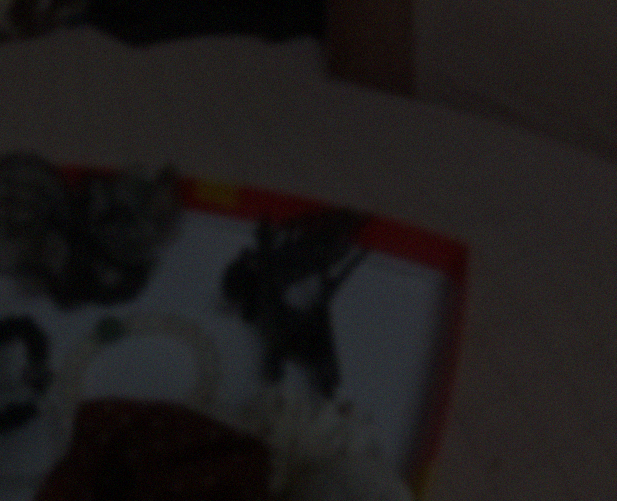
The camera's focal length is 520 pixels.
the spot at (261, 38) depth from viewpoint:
0.56 m.
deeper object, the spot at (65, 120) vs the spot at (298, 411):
The spot at (65, 120).
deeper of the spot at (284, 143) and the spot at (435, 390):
The spot at (284, 143).
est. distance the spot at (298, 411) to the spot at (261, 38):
0.49 m.
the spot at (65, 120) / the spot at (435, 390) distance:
0.39 m.
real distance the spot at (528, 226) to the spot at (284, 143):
0.18 m.
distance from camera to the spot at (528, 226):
0.32 m.
